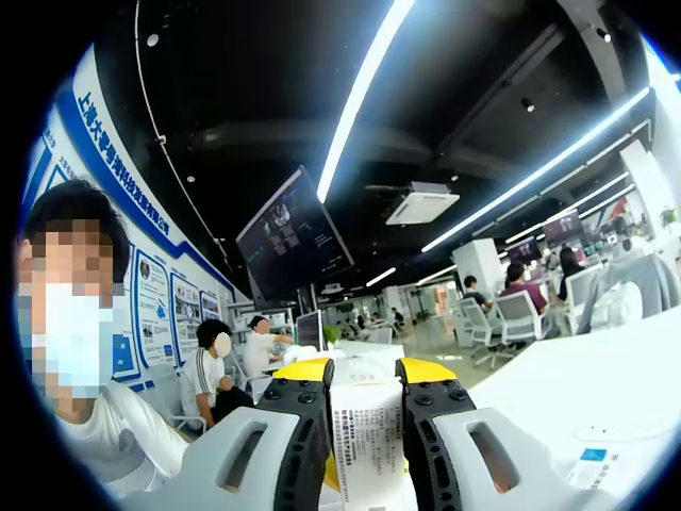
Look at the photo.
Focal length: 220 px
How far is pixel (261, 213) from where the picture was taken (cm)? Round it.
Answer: 84 cm.
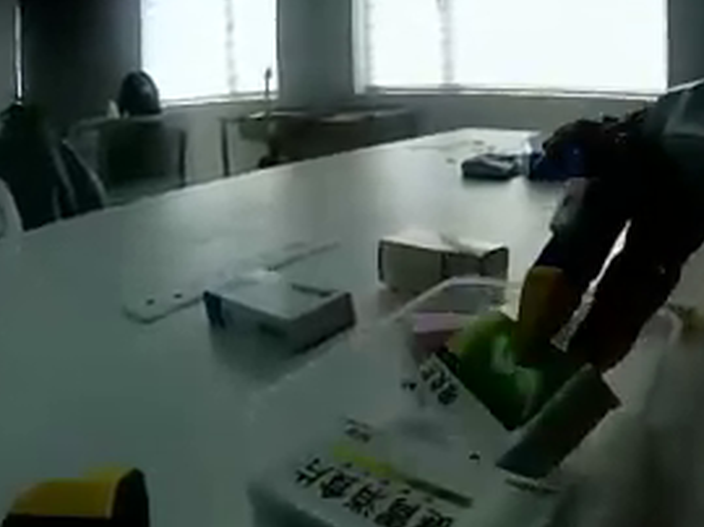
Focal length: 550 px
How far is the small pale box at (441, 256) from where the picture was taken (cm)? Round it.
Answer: 53 cm.
